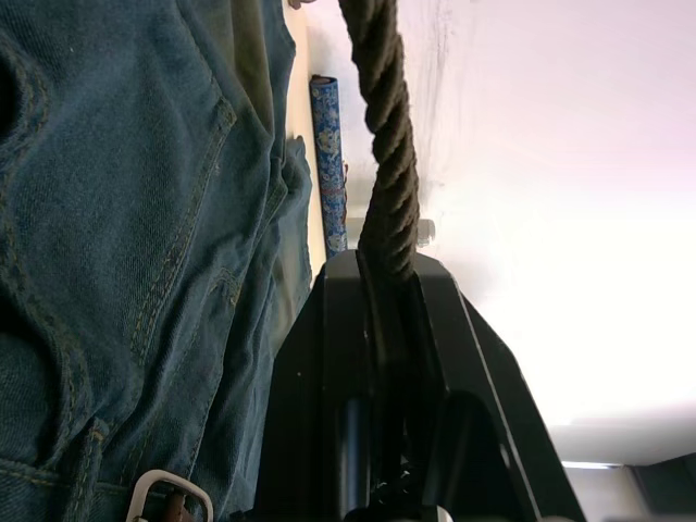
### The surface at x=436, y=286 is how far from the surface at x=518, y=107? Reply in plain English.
Taking depth into account, the surface at x=518, y=107 and the surface at x=436, y=286 are 28.1 in apart.

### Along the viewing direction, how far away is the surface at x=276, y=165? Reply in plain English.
As far as I can tell, the surface at x=276, y=165 is 13.3 in from the camera.

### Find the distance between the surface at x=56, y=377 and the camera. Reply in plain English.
Looking through the camera, the surface at x=56, y=377 is about 4.9 in away.

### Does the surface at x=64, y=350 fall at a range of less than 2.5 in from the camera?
nope

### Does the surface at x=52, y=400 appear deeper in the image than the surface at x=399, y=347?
yep

